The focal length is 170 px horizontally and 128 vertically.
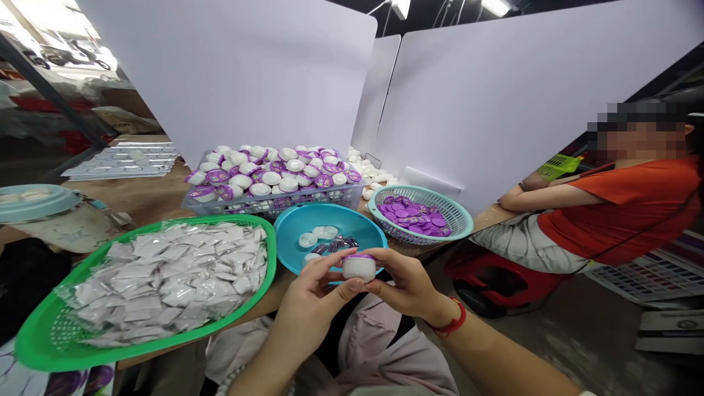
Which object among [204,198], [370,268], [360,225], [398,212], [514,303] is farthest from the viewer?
[514,303]

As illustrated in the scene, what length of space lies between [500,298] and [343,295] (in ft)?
4.401

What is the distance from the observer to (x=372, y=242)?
446 mm

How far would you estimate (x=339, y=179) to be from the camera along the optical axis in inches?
17.56

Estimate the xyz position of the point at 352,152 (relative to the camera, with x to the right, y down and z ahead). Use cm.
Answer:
(1.0, -32.2, 88.2)

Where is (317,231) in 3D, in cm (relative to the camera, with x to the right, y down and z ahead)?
(-8.7, 10.9, 45.4)

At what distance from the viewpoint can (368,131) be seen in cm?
79.9

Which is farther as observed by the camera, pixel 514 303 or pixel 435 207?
pixel 514 303

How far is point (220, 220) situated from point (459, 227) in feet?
2.084

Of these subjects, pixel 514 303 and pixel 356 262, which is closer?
pixel 356 262

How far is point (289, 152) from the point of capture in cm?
42.3

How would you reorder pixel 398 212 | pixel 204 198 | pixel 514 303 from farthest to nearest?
pixel 514 303
pixel 398 212
pixel 204 198

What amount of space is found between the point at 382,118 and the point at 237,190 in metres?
0.700

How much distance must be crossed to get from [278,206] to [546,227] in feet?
3.689

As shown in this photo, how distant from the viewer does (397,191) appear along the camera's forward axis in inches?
29.51

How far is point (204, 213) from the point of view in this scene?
371mm

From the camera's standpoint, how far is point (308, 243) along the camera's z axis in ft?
1.442

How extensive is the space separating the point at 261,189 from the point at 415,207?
496mm

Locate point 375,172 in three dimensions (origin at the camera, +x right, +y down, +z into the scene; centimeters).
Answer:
(11.4, -16.4, 77.5)

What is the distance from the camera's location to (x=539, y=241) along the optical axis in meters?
0.754

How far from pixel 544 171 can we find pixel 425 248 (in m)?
1.207

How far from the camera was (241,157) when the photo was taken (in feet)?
1.328

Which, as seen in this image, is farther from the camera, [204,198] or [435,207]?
[435,207]
